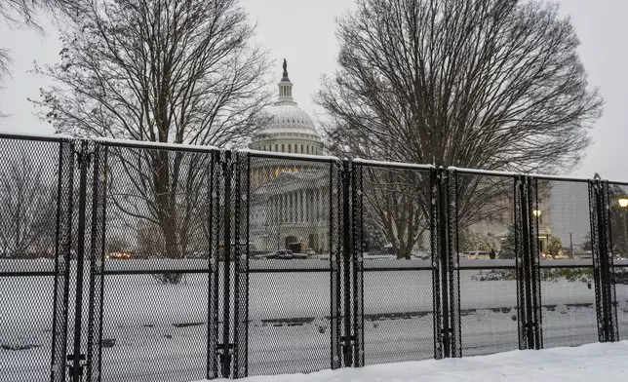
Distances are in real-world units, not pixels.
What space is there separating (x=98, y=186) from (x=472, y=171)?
18.9 ft

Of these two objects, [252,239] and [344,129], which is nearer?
[252,239]

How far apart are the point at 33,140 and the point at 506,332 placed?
8151mm

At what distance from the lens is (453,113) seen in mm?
23734

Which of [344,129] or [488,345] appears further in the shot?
[344,129]

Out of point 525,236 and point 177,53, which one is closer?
point 525,236

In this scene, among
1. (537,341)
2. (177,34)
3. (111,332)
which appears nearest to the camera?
(111,332)

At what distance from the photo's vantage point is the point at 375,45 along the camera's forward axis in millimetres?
24594

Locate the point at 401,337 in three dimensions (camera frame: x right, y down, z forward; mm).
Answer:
(1447, 2433, 9812)

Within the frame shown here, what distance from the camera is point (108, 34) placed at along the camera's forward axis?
2261cm

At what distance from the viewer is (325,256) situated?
8391 millimetres

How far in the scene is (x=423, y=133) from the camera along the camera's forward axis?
23.9 m

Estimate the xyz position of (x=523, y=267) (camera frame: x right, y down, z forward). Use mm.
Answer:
(3572, 1307, 10109)

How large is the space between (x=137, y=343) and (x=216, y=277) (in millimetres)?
1257

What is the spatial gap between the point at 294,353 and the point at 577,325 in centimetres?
589

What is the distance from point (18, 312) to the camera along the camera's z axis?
265 inches

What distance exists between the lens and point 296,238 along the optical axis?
27.2 ft

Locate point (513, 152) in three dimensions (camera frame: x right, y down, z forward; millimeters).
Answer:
(8611, -1663, 25562)

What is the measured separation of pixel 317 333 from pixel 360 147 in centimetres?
1829

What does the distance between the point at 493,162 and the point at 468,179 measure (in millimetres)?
9626

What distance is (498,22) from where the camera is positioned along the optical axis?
2338cm

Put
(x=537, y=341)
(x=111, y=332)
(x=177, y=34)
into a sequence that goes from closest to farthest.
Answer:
1. (x=111, y=332)
2. (x=537, y=341)
3. (x=177, y=34)

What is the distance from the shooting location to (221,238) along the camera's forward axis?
7.88m
